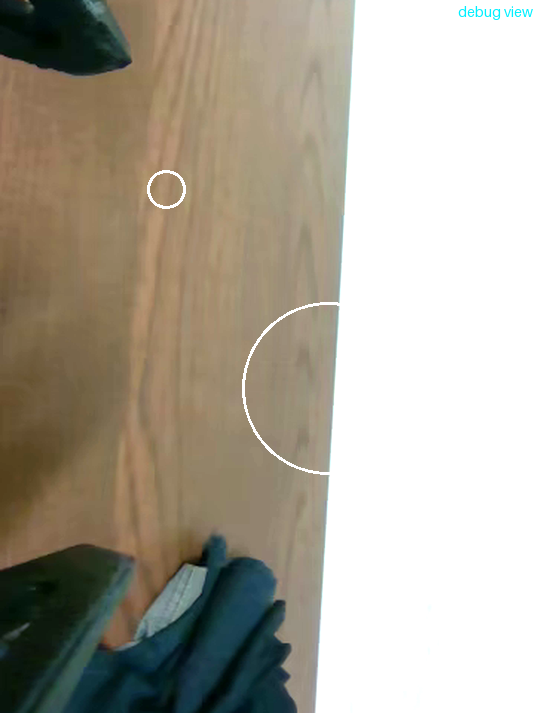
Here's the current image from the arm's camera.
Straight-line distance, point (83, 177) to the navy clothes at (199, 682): 33.3 centimetres.
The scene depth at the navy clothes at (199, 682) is 34.1 centimetres.
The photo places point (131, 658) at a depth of 33.9 centimetres.
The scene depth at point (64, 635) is 7.6 centimetres.
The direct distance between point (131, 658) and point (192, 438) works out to 14.6 centimetres.
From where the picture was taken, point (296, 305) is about 51.1 centimetres away.
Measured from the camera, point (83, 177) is 27.6 centimetres away.
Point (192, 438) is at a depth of 38.4 centimetres.
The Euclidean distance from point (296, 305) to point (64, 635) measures 45.0 centimetres.
